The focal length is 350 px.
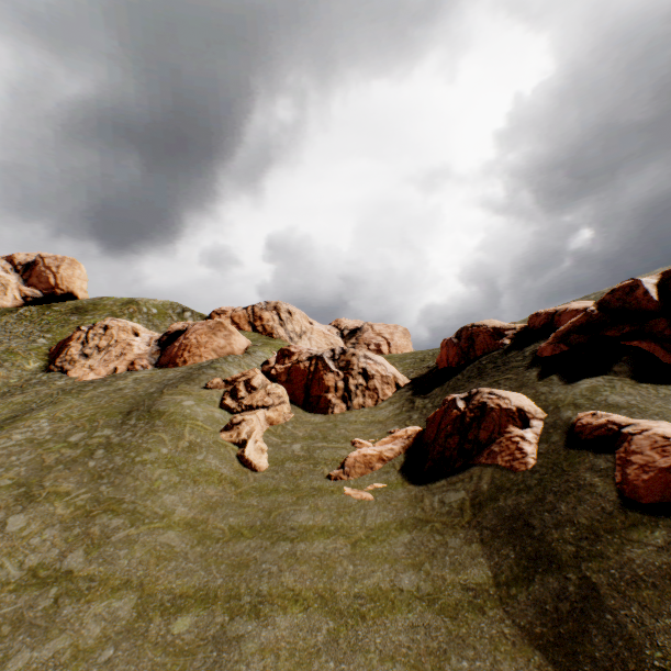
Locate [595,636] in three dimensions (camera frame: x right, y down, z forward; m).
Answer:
(5.31, 6.16, 6.98)

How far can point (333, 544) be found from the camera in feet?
40.6

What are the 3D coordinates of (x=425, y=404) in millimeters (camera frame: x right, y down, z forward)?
(6388, 4987, 24739)

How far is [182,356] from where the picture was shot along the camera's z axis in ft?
115

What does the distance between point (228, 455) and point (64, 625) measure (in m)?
9.88

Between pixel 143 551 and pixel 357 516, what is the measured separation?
8044 mm

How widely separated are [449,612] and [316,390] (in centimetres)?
2125

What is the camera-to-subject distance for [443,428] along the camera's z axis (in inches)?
660

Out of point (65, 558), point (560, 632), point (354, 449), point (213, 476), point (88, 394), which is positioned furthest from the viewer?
point (88, 394)

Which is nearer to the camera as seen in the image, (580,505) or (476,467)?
(580,505)

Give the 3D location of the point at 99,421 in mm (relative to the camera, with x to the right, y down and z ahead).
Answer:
(-14995, 5519, 22389)

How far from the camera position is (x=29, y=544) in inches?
525

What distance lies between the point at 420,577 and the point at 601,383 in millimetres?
11519

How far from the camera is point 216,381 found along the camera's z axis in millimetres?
27395

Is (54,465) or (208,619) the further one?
(54,465)

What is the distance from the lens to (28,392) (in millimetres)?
31254

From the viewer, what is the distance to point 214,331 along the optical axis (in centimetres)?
3719

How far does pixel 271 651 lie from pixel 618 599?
8.03m

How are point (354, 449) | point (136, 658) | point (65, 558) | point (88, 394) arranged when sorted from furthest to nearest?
1. point (88, 394)
2. point (354, 449)
3. point (65, 558)
4. point (136, 658)

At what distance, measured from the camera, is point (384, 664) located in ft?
25.8

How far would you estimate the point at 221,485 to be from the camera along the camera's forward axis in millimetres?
17071

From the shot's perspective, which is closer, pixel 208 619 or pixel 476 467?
pixel 208 619

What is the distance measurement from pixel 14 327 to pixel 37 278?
1759 cm
